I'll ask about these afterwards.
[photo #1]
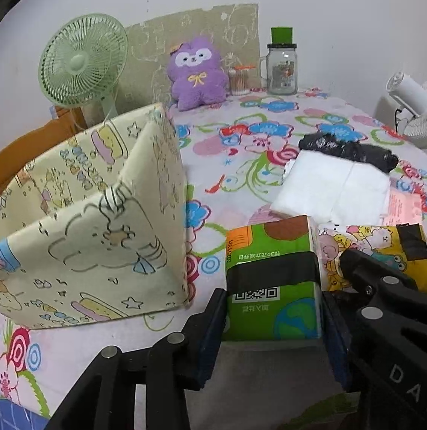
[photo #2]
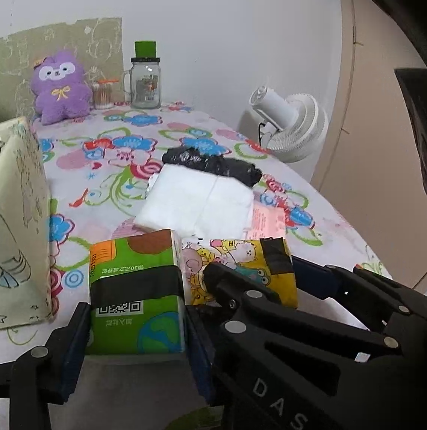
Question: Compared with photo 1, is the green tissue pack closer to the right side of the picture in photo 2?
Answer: no

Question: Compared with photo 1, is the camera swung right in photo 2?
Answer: yes

